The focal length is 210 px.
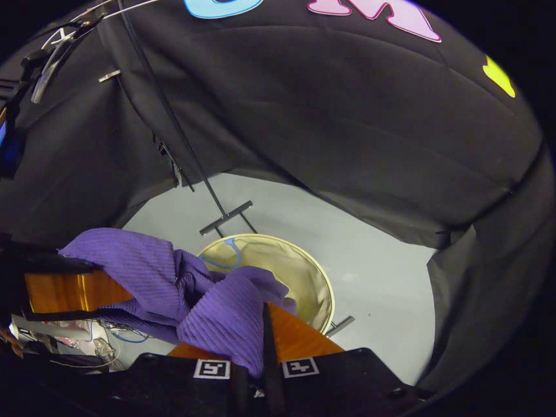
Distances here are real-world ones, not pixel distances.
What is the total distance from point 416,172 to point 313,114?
416mm

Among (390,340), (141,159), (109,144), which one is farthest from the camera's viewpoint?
(141,159)

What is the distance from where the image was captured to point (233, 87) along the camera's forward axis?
0.633 meters

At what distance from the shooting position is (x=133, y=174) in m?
1.016

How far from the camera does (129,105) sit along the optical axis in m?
0.697

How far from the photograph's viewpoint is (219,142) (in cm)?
99.8

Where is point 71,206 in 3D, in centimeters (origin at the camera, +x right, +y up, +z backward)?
(-133.6, 2.6, -84.2)

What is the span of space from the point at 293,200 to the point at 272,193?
11.8 centimetres

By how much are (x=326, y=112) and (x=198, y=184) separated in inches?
36.72

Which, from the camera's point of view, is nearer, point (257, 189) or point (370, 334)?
point (370, 334)

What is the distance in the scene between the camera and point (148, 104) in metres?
0.726

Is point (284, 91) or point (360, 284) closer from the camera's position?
point (284, 91)

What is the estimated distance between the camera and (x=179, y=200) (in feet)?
3.884

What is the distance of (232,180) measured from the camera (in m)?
1.138

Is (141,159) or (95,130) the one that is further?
(141,159)

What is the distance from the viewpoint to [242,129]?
0.815 meters

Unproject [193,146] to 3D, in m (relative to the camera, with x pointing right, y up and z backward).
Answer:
(-0.460, 0.393, -1.034)

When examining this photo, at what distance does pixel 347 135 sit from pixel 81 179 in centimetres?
138.6

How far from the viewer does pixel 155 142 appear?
3.149 feet

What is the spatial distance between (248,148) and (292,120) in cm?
35.7

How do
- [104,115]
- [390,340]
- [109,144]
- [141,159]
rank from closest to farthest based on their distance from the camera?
[390,340]
[104,115]
[109,144]
[141,159]

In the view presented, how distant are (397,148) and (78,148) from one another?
1424mm

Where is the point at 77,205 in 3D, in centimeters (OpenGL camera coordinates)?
(-129.9, 3.5, -88.0)
